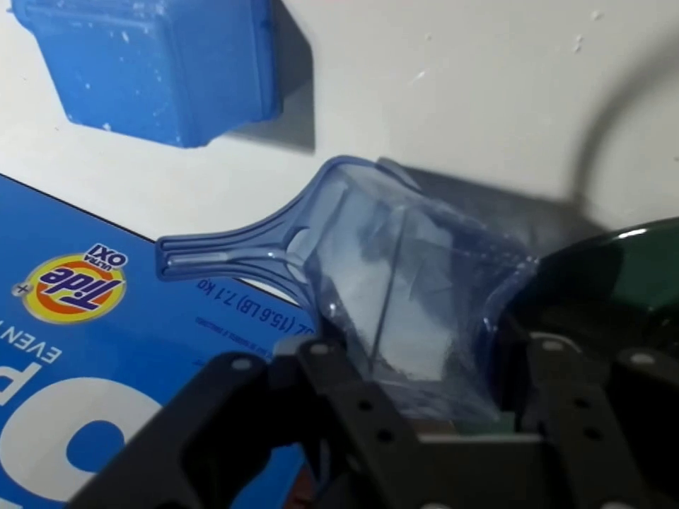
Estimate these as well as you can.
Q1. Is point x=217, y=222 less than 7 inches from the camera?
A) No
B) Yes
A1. A

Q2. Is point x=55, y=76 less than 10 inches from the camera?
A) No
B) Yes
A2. B

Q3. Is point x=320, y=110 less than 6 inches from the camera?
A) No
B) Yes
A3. A

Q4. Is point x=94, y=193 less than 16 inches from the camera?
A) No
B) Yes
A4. B

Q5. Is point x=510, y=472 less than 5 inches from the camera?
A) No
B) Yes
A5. B

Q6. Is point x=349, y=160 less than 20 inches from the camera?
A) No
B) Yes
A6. B

